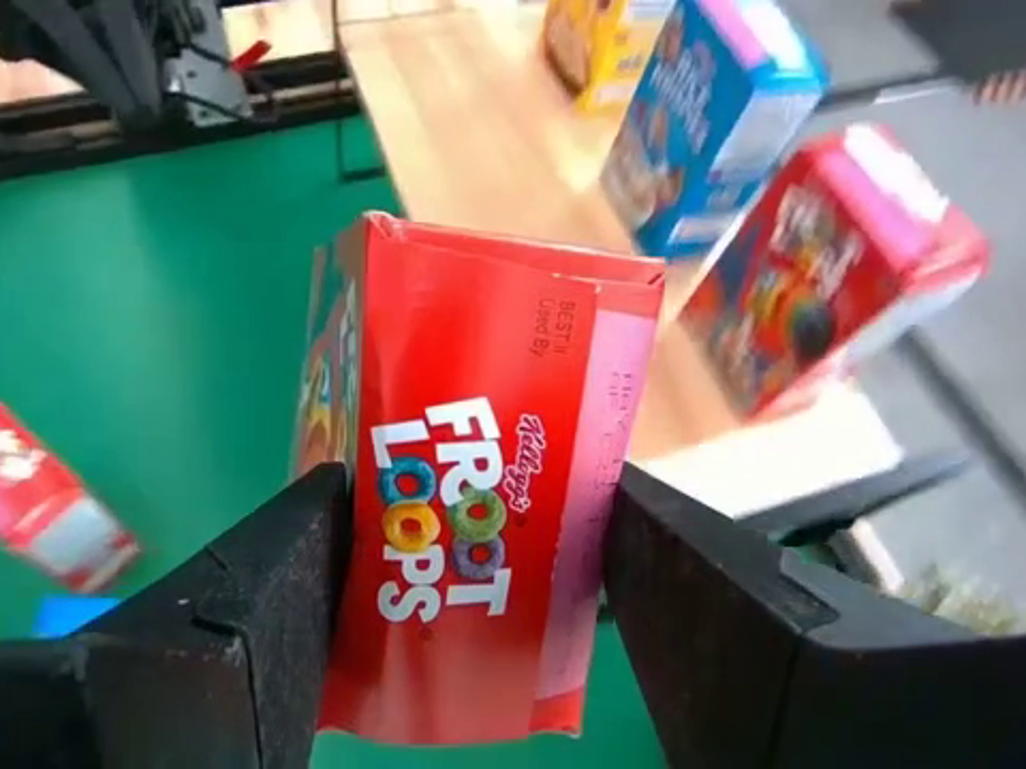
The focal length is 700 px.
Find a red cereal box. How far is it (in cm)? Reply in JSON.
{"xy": [856, 253], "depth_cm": 26.3}
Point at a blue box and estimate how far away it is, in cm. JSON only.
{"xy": [732, 84], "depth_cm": 30.4}
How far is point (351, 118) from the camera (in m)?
0.64
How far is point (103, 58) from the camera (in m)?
0.24
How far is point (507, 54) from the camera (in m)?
0.47
